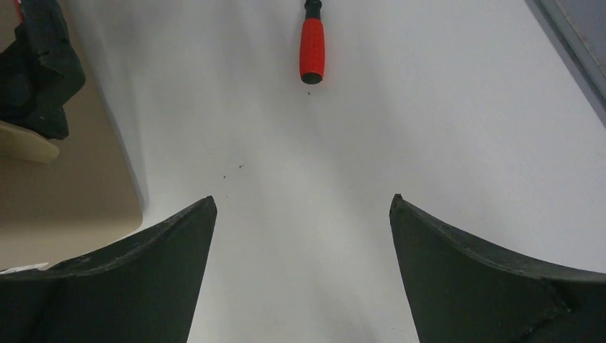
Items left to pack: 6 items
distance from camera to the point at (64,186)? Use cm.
20.0 centimeters.

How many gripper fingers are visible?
Two

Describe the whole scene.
A pale grey surface fills most of the view, with a red and black handle-like object lying near the top. On the left is a brown, cardboard-like container with a black object and a light tan piece in it. Two dark gripper fingers reach in from the bottom corners.

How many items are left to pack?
6 items

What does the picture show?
It shows a gripper's two dark fingers over a pale surface with a red-handled object and a brown container holding a few things.

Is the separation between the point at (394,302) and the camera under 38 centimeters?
Yes.

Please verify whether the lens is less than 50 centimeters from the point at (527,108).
Yes.

